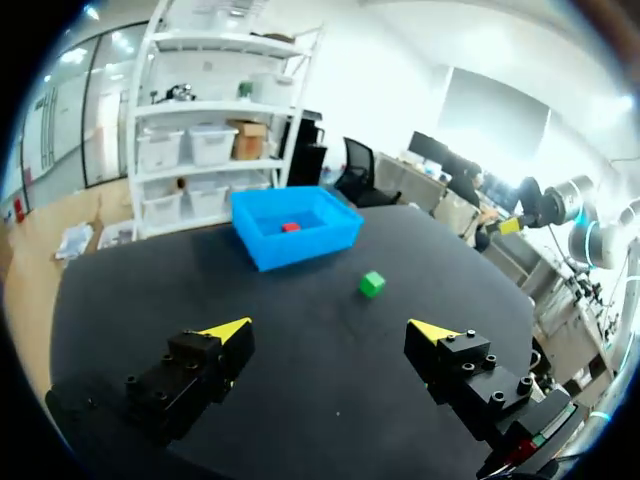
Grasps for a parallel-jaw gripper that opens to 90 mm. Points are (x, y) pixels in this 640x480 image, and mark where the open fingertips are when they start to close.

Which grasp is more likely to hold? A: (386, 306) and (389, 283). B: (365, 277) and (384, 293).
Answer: B

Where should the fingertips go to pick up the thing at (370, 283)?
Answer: [[353, 277], [385, 300]]

